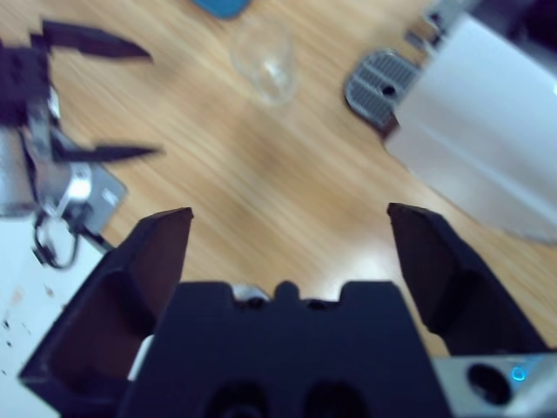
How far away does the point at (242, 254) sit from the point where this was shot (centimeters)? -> 40.4 cm
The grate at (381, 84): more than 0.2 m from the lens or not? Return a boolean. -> true
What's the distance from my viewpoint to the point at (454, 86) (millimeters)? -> 167 mm
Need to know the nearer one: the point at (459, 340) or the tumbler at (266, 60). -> the point at (459, 340)
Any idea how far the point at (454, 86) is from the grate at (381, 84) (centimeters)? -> 19.0 cm
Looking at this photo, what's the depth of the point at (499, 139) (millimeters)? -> 177 mm
